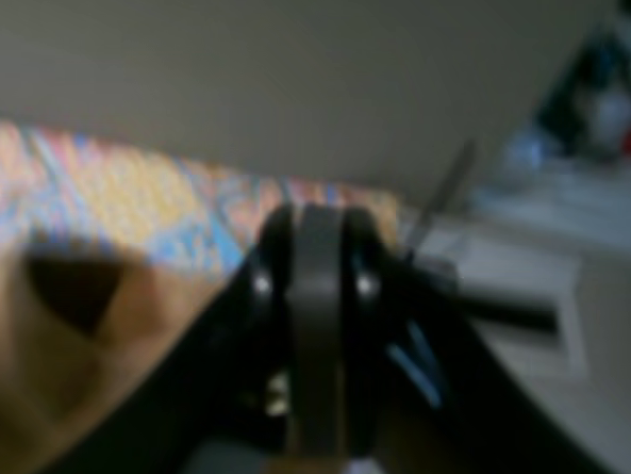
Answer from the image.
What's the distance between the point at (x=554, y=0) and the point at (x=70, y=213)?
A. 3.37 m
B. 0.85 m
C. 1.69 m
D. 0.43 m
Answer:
D
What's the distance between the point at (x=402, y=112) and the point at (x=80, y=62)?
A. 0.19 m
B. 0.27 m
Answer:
B
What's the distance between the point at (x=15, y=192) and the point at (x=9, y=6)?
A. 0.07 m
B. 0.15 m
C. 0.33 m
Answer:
B
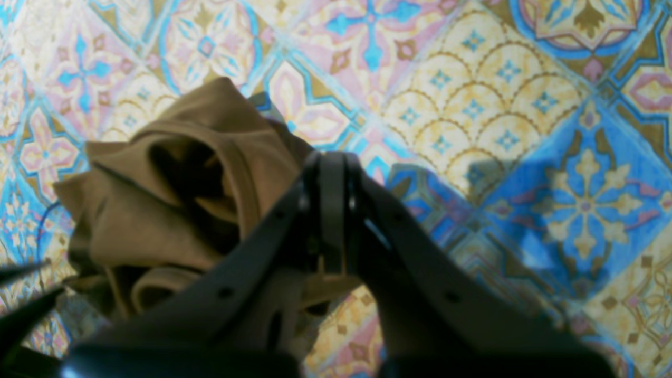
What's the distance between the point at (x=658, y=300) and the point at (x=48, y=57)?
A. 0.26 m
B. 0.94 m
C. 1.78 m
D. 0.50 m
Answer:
D
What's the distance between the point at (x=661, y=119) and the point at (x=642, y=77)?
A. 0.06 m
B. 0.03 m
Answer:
B
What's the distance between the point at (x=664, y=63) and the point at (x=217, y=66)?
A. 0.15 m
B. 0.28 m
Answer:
B
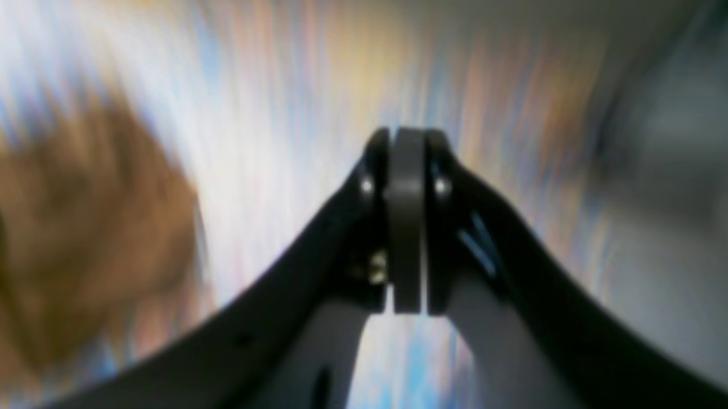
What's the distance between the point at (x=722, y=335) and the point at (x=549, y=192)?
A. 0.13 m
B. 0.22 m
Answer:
B
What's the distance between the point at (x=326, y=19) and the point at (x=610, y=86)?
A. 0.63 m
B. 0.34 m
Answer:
B
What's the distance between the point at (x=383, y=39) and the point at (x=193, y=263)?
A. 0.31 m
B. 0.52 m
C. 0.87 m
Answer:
A
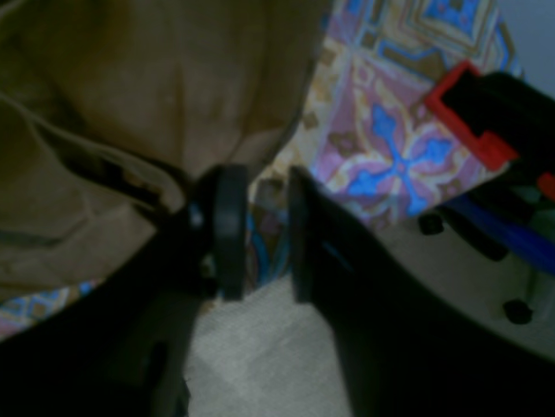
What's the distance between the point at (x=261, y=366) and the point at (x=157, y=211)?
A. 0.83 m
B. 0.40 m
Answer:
A
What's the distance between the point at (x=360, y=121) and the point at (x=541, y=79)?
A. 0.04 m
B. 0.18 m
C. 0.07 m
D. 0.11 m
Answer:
D
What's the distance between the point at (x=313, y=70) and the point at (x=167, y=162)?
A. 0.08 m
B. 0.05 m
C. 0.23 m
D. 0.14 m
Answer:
A
